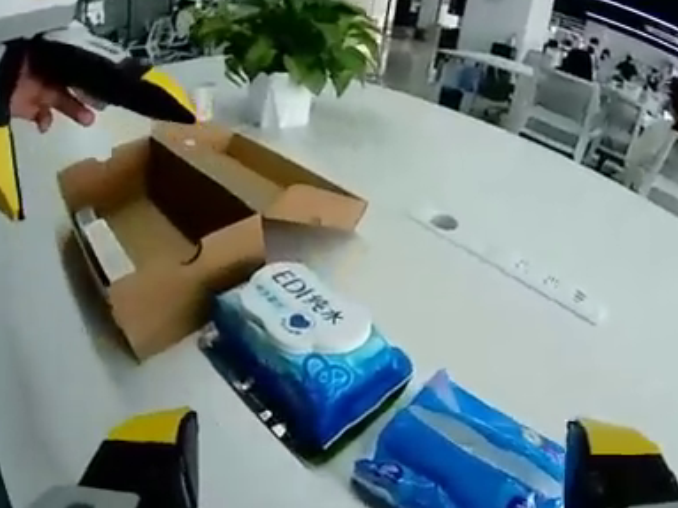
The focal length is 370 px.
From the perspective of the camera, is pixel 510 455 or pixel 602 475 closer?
pixel 602 475

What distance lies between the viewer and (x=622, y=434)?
7.6cm

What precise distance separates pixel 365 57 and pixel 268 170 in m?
0.32

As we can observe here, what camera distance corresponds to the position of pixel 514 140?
2.887 feet

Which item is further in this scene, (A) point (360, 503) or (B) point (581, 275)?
(B) point (581, 275)

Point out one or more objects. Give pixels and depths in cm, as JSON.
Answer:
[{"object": "tissue pack", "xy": [469, 469], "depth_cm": 18.5}, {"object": "table", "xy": [546, 356], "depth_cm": 32.4}, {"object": "wipes", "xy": [310, 346], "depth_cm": 24.6}, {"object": "open box", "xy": [181, 223], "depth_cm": 45.8}]

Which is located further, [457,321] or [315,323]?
[457,321]

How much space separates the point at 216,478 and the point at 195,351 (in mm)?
121

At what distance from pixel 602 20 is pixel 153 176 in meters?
7.33

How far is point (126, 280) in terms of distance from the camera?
248mm

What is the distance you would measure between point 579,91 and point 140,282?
96.57 inches

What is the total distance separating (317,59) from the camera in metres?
0.65

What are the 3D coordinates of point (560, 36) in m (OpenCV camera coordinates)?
(3.825, -3.924, 4.960)

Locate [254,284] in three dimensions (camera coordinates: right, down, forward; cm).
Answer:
(-6.8, 2.4, 29.3)

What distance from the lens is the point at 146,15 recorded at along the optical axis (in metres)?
4.72

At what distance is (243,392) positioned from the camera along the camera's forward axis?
0.928 ft

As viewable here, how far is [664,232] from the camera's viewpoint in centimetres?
56.7

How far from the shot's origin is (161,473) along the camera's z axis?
0.07 meters
